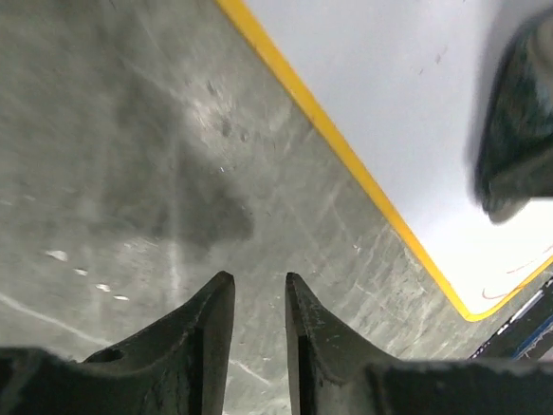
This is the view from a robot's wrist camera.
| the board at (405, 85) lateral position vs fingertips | right: 54 mm |
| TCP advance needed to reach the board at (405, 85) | 58 mm |
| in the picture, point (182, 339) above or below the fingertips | below |
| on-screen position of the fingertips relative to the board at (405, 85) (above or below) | below |
